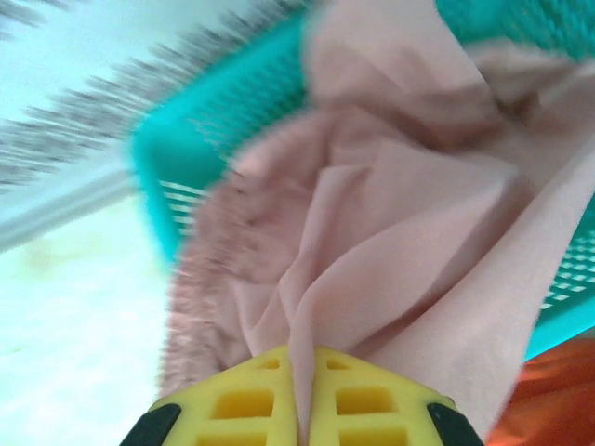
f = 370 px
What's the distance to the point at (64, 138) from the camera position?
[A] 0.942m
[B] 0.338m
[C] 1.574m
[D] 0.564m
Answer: [B] 0.338m
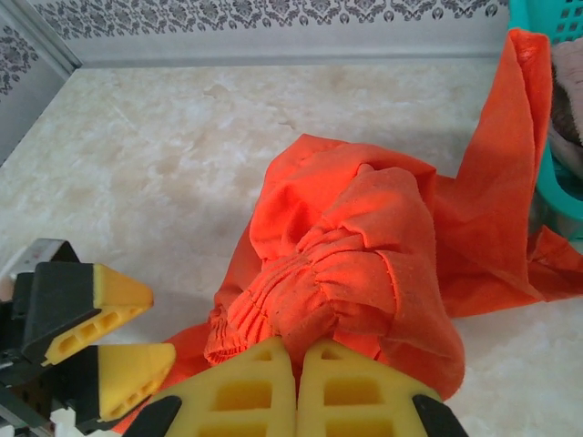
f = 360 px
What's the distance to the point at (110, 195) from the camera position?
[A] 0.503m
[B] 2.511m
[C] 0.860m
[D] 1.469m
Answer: [A] 0.503m
